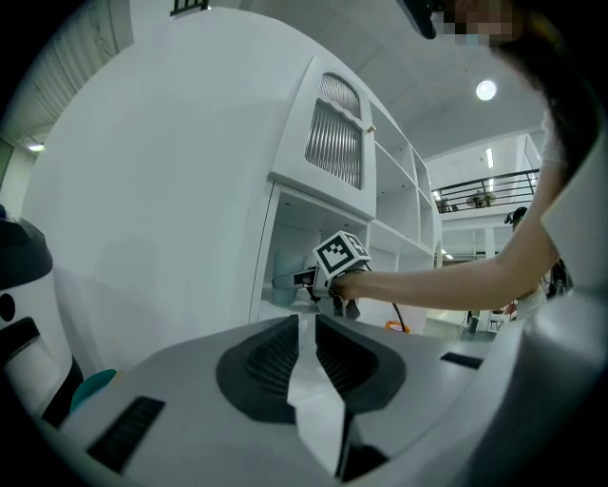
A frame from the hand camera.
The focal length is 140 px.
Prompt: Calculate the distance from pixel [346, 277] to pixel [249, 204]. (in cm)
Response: About 21.2 cm

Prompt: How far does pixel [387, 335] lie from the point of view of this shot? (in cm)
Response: About 6.7 cm

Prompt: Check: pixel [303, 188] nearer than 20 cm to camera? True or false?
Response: False

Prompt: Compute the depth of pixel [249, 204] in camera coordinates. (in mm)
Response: About 228 mm

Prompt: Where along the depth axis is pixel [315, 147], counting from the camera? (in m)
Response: About 0.284 m

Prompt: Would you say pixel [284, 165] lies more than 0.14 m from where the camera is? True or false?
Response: True

